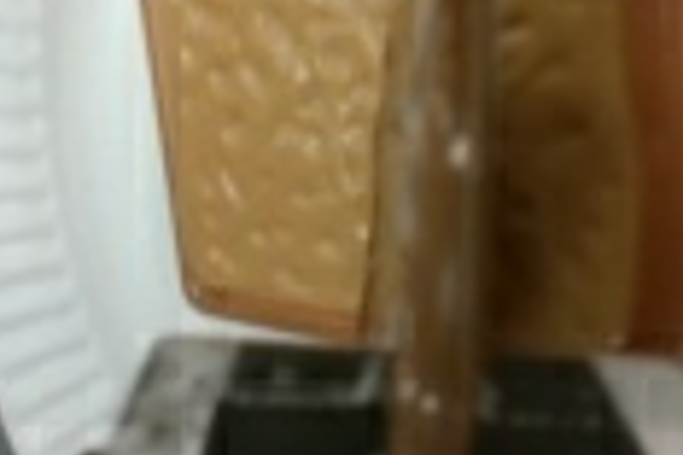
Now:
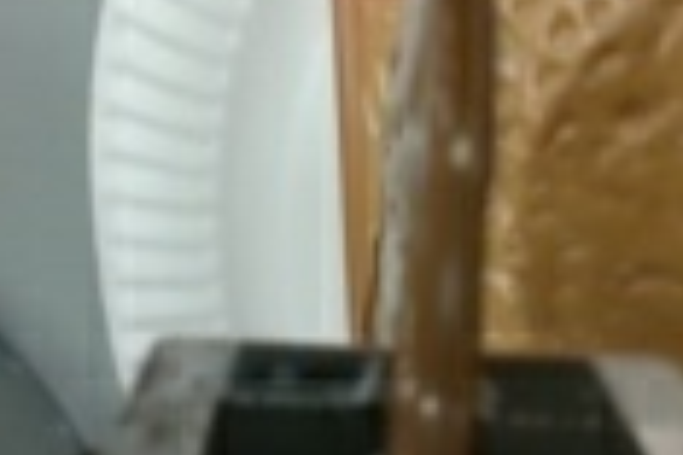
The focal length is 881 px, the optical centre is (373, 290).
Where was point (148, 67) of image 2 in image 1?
out of view
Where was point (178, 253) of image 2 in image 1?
[10, 159]
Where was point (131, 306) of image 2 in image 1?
out of view
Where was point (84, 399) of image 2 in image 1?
out of view
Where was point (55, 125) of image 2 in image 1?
out of view
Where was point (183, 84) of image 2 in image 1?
out of view
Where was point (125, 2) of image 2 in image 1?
out of view
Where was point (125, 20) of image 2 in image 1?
out of view
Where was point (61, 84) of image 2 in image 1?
out of view
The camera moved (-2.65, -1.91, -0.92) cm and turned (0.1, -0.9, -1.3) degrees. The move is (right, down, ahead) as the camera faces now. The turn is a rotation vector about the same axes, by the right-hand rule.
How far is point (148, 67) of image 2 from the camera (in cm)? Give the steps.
Match in image 1: out of view, so can't triangulate
Depth ≈ 17.3 cm
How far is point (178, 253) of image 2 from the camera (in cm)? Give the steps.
Match in image 1: (10, 159)
Lens distortion: small
With the camera's turn undone = (10, 159) rotated by (-0.1, 0.9, 1.3) degrees = (29, 153)
Parallax in x = 29 - 178 = -149 px
Pixels from centre = 29 - 373 = -344 px
Depth = (focal length · move right - pixels from centre · move ahead) / parallax = (881 · (-2.65) - (-344) · (-0.92)) / (-149) = (-2334.65 - 316.48) / (-149) = -2651.13 / (-149) = 17.8 cm
